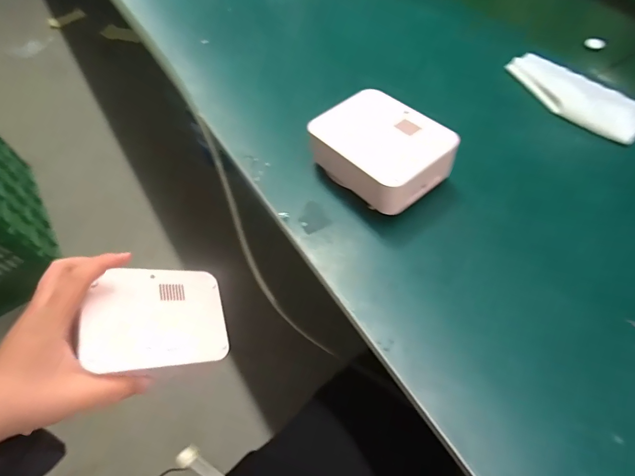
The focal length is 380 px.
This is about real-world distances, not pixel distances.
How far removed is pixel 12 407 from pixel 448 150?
410mm

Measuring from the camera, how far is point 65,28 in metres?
1.954

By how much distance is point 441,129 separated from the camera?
372 millimetres

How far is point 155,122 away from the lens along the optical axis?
2193mm

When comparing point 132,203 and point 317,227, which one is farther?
point 132,203

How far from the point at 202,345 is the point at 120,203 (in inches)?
51.86

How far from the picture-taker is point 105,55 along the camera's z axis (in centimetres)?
203.9

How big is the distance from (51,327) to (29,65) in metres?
2.057

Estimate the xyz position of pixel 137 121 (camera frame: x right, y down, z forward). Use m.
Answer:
(-1.017, -0.660, 2.174)

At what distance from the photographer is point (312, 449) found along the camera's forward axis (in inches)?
19.56

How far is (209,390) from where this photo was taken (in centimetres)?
99.7

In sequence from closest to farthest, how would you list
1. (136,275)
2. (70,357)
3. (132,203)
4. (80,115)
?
(70,357) → (136,275) → (132,203) → (80,115)

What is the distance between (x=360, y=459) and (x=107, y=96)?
2281mm

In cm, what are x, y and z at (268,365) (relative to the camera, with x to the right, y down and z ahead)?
(-13.2, 34.7, 104.4)

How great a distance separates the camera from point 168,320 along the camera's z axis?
0.366m

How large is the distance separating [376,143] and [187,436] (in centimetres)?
90.5

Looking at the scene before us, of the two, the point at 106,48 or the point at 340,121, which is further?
the point at 106,48

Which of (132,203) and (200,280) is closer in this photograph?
(200,280)

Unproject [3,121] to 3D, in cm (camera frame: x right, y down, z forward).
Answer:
(-142.8, -52.9, 175.5)

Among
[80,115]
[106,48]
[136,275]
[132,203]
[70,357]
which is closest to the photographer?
[70,357]

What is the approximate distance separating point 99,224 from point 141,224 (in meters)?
0.146

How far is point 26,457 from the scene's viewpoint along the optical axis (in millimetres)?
300

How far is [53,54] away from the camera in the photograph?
178.6 centimetres
